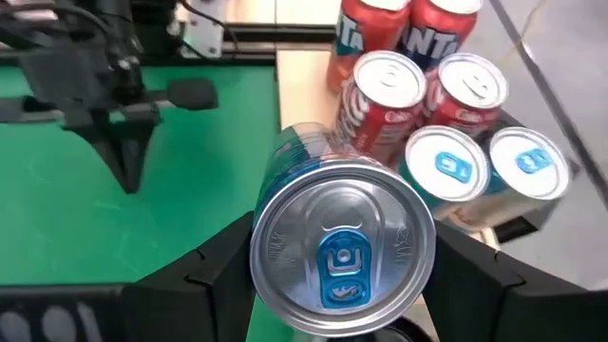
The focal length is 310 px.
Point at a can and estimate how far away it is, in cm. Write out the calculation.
Pixel: (343, 250)
Edges: (255, 212), (431, 263)
Size in the image = sqrt((431 - 255)**2 + (263 - 212)**2) = 183 px
Real size ~ 5.1 cm
Depth = focal length * real size / size in the image = 310 * 5.1 / 183 = 8.6 cm
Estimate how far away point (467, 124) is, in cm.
23.7
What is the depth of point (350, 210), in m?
0.084
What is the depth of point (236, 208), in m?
0.355
